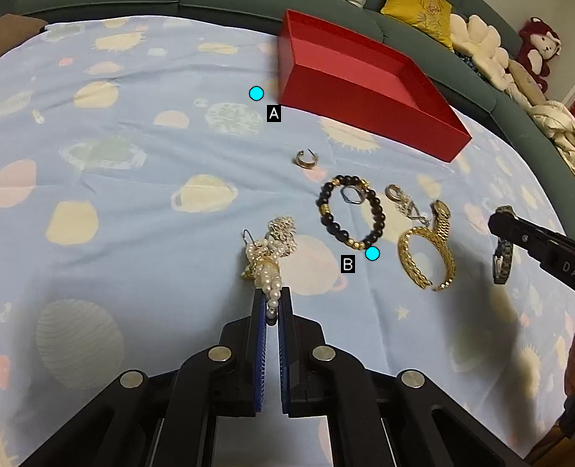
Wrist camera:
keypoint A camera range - 10.5 in
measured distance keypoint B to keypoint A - 7.7 in
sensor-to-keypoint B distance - 7.9 in
